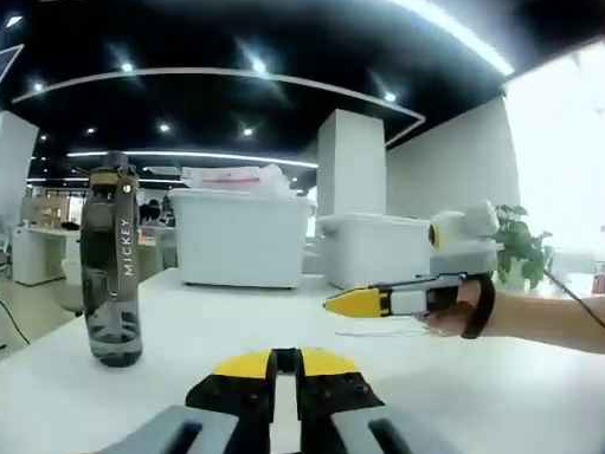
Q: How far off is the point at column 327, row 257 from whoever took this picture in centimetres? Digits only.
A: 88
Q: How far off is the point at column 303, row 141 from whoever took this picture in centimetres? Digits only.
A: 453
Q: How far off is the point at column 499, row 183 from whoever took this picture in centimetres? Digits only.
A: 215
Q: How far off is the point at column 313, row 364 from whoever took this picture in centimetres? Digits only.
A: 8
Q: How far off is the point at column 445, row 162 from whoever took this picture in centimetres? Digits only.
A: 305
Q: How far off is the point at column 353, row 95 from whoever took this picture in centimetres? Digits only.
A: 286
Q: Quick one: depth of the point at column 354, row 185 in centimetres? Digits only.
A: 306
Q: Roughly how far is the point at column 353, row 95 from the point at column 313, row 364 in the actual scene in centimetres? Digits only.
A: 334
